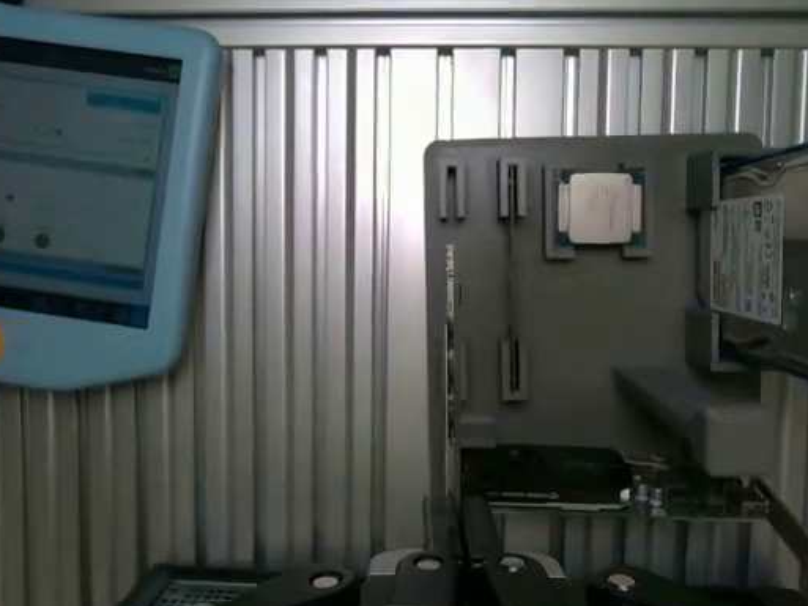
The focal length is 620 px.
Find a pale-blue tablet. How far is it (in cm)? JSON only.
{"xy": [59, 131], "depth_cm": 37.6}
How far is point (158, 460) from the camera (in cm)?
41.5
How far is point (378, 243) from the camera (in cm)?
40.3
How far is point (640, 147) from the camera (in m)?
0.383
